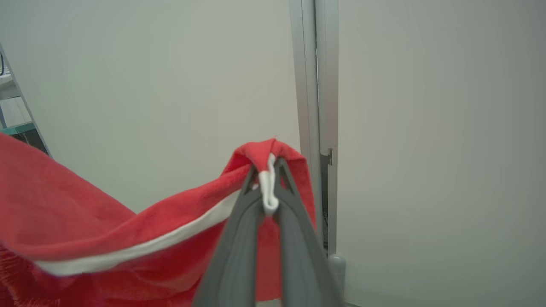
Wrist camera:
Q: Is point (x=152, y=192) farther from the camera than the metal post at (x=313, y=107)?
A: yep
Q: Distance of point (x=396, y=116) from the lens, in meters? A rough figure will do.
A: About 0.34 meters from the camera.
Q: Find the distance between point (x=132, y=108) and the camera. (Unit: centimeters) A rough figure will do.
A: It's roughly 50 centimeters from the lens.
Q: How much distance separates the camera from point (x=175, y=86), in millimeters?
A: Estimated at 445 millimeters.
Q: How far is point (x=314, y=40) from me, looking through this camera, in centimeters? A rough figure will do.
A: Its depth is about 34 centimeters.
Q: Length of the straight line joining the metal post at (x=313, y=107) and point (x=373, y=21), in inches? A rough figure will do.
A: That's roughly 6 inches.
